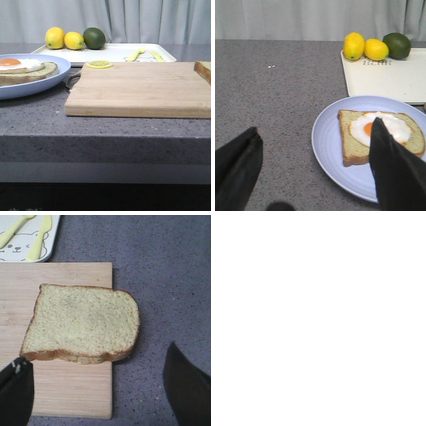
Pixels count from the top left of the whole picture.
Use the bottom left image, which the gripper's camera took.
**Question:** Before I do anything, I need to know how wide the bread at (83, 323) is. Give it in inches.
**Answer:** roughly 5.5 inches

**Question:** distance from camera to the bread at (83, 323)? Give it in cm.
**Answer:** roughly 28.9 centimetres

